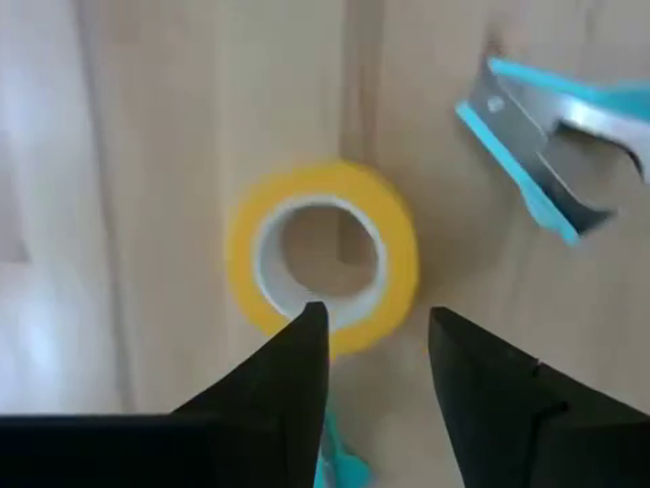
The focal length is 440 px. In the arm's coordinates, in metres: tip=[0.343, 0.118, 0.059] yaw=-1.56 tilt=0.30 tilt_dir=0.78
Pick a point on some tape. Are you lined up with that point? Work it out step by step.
Tape: pixel (343, 185)
Going straight down, the gripper lands at: (392, 295)
Error right in the picture ≈ -0.016 m
Error up in the picture ≈ 0.035 m
Picture right, in the arm's axes = (cos(yaw), sin(yaw)) = (cos(-1.56), sin(-1.56)) = (0.011, -1.000)
Picture up, in the arm's axes = (-sin(yaw), cos(yaw)) = (1.000, 0.011)
Move = error right · picture right + error up · picture up = -0.016 · (0.011, -1.000) + 0.035 · (1.000, 0.011) = (0.035, 0.016) m
Goal = tip + move = (0.343, 0.118) + (0.035, 0.016) = (0.378, 0.134) m
Length of the move = √(0.035² + 0.016²) = 0.038 m
Lined up (within 0.02 m)? 0.038 ≥ 0.02, so no
